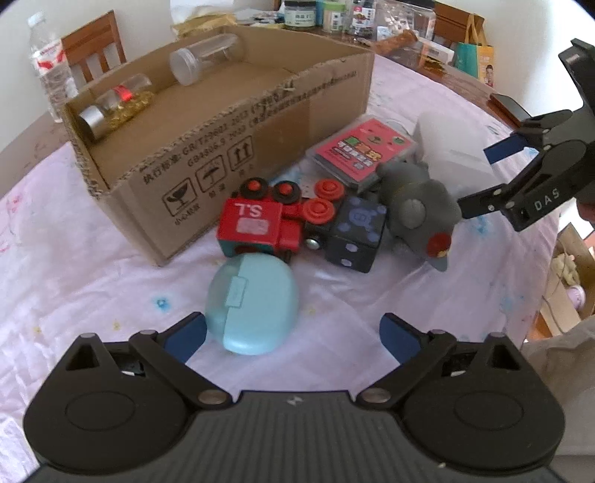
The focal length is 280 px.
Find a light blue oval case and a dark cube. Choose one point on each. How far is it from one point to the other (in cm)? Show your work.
Light blue oval case: at (253, 305), depth ≈ 13.5 cm
Dark cube: at (357, 230), depth ≈ 15.0 cm
Difference in the image plane ≈ 6.7 cm
Depth difference = 15.0 − 13.5 = 1.5 cm
Distance = √(difference in the image plane² + depth difference²) = √(6.7² + 1.5²) = 6.9 cm
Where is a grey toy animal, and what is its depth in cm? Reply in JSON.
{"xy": [417, 208], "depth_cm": 14.2}
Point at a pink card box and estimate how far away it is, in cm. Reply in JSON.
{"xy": [361, 152], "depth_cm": 20.2}
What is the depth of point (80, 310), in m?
0.149
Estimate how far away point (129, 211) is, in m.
0.124
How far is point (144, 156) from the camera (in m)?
0.215
